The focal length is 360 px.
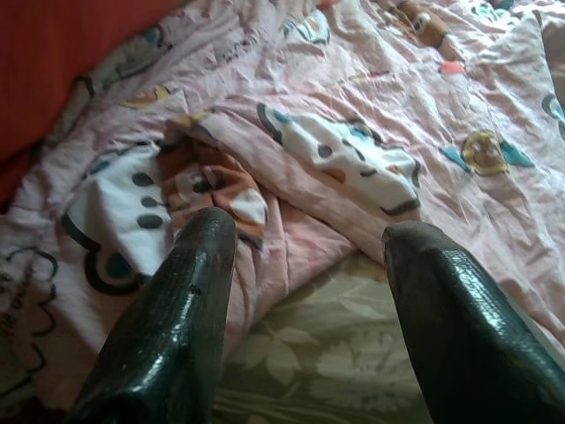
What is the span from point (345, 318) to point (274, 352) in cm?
7.3

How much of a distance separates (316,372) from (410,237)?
280 mm

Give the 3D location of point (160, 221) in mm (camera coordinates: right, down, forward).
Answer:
(-119, 10, 337)

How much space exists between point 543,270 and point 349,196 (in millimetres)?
215

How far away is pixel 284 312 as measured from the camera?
328 millimetres

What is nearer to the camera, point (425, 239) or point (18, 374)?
point (425, 239)

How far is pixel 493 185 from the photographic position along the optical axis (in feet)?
1.428

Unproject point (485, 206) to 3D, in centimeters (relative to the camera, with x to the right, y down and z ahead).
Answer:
(23.7, -0.6, 41.8)

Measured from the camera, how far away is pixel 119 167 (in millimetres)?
366

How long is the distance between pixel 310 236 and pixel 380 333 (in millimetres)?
112

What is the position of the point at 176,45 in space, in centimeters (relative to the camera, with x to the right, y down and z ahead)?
(-18.8, -28.5, 60.6)

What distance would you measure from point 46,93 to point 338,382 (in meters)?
0.411

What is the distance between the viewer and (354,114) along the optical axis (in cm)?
47.7

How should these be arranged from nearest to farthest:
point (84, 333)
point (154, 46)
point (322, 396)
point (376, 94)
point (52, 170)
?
1. point (84, 333)
2. point (322, 396)
3. point (52, 170)
4. point (376, 94)
5. point (154, 46)

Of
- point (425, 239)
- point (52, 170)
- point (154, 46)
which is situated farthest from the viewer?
point (154, 46)

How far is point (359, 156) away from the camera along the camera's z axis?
0.368m

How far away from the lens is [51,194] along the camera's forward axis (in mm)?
383

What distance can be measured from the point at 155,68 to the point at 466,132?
0.475 m

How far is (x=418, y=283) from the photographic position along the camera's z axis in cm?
7.7

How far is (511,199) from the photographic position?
1.390ft

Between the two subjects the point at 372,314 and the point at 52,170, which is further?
the point at 52,170

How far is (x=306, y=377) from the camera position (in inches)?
12.93

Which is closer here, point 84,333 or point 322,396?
point 84,333
